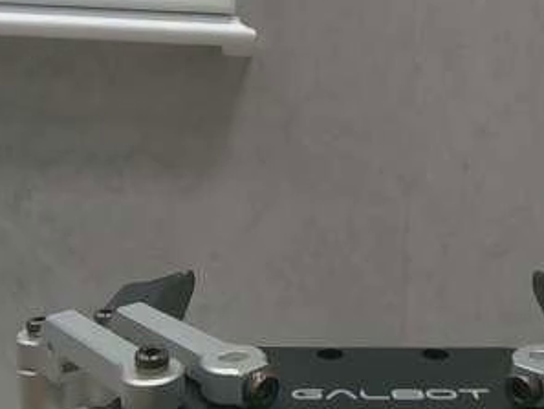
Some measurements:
Operator: From this vantage point, how far off is the spot at column 460, row 8? I need it in millimeters.
Robot: 647 mm
Operator: distance from the spot at column 352, row 208 to the spot at column 460, row 8? I need it in millimeters.
Robot: 215 mm
Operator: Give an estimate of the distance between the spot at column 92, row 99 and the spot at column 453, row 131. I need it in millimeters.
Robot: 337 mm
Operator: So how far is the spot at column 334, row 334 from the spot at column 513, row 198? I need it in millimeters.
Robot: 218 mm
Operator: I want to know how far the spot at column 72, row 219 is from the camera. I need it in millimeters.
Robot: 678 mm
Operator: For this image, determine the depth of the spot at column 513, row 198. I need it in millimeters.
Robot: 681 mm
Operator: What's the camera's distance to the spot at column 92, row 99? I need it in millimeters.
Robot: 659 mm
